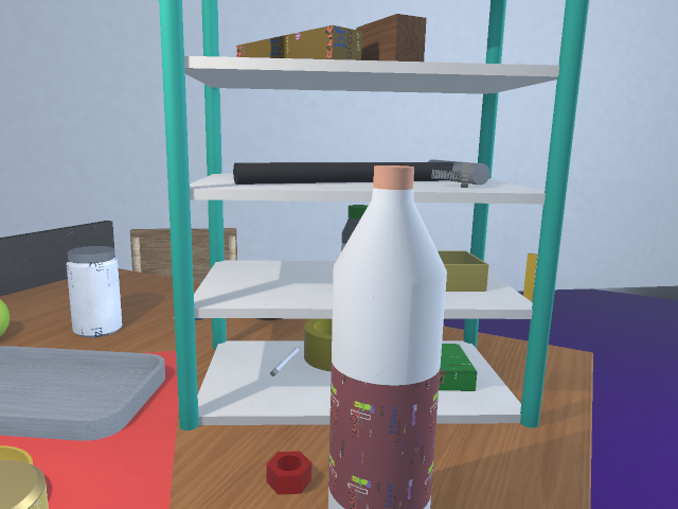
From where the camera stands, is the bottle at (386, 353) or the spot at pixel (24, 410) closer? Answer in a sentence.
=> Of the bottle at (386, 353) and the spot at pixel (24, 410), the camera is closer to the bottle at (386, 353).
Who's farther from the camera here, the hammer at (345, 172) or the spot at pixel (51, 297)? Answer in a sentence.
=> In this photo, of the hammer at (345, 172) and the spot at pixel (51, 297), the more distant one is the spot at pixel (51, 297).
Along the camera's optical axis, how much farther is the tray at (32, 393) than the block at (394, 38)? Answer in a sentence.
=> The extra depth of the tray at (32, 393) over the block at (394, 38) is 0.094 m.
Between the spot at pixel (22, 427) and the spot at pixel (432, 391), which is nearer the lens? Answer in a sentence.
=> Weighing the spot at pixel (432, 391) against the spot at pixel (22, 427) for camera distance, the nearer is the spot at pixel (432, 391).
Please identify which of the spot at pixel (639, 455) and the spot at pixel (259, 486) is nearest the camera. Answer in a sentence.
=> Between the spot at pixel (639, 455) and the spot at pixel (259, 486), the one closer to the camera is the spot at pixel (259, 486).
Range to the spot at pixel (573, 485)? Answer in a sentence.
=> The range from the camera to the spot at pixel (573, 485) is 0.524 m.
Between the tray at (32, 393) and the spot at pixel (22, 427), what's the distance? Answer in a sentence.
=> The actual distance between the tray at (32, 393) and the spot at pixel (22, 427) is close to 0.101 m.
